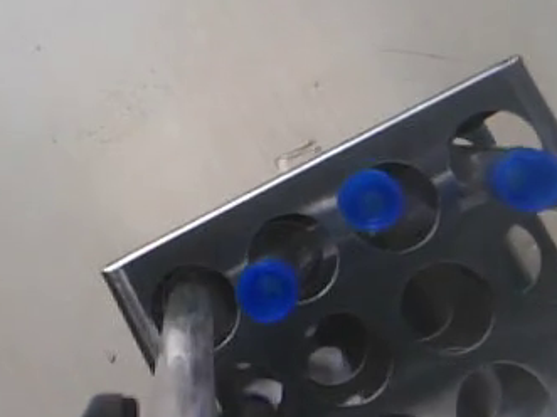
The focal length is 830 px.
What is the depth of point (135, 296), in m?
0.19
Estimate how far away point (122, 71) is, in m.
0.28
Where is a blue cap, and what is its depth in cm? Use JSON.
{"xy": [525, 177], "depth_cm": 15.6}
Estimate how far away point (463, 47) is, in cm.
27.8
